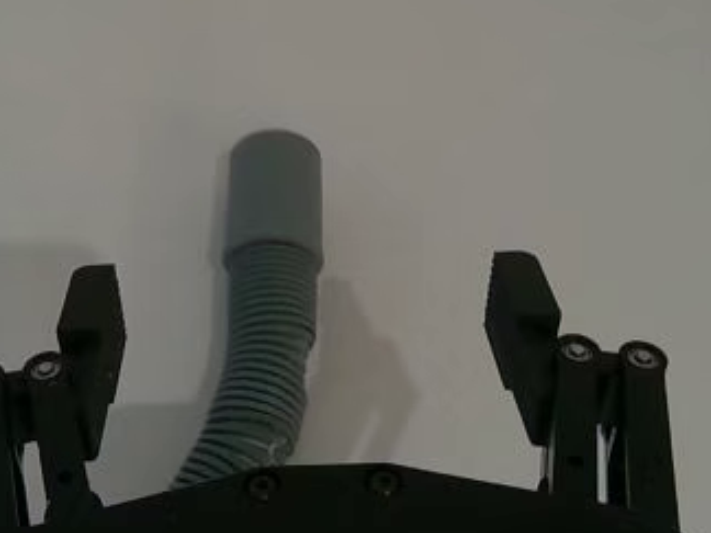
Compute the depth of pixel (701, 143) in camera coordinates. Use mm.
321 mm.
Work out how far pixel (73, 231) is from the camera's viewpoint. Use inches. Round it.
10 in.
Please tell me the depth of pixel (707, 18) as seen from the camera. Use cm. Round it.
36 cm.
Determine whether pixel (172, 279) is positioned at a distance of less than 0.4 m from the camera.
Yes.
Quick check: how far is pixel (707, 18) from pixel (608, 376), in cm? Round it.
26 cm.
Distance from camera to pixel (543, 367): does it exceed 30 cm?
No.
